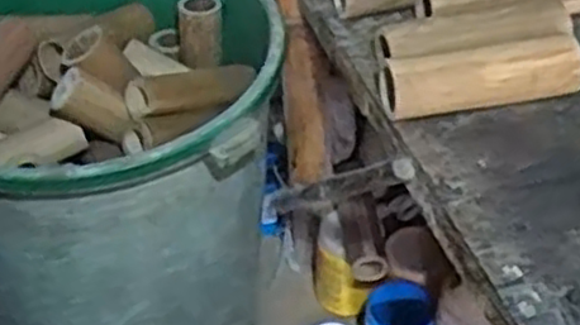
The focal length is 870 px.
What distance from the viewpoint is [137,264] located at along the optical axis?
92.7 cm

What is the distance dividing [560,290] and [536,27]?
26.9 centimetres

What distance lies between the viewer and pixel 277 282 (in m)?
1.347

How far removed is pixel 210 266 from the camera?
3.290ft

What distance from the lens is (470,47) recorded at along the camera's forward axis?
0.821 m

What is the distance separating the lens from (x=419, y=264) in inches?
49.25

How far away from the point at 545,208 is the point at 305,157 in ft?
1.675

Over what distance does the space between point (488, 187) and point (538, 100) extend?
12.0 cm

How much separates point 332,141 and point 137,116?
356mm

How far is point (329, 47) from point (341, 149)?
1.018ft

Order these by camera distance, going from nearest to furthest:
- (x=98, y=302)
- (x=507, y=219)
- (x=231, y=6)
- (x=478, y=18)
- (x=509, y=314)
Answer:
1. (x=509, y=314)
2. (x=507, y=219)
3. (x=478, y=18)
4. (x=98, y=302)
5. (x=231, y=6)

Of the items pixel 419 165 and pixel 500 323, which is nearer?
pixel 500 323

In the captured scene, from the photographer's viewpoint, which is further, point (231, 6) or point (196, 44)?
point (231, 6)

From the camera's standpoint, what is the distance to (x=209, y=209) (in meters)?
0.950

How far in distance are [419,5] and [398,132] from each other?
0.169 m

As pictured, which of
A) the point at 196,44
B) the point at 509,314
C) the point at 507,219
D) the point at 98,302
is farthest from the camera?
the point at 196,44

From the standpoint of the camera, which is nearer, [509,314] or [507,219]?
[509,314]

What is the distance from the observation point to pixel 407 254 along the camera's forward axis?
1261 millimetres

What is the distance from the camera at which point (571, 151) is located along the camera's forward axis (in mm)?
798

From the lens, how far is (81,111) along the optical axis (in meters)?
0.964

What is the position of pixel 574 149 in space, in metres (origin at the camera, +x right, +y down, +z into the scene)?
(0.252, -0.012, 0.799)

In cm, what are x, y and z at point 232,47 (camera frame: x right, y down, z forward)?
(-8.8, -17.5, 130.8)

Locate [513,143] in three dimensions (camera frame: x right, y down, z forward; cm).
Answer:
(20.2, -1.8, 80.9)
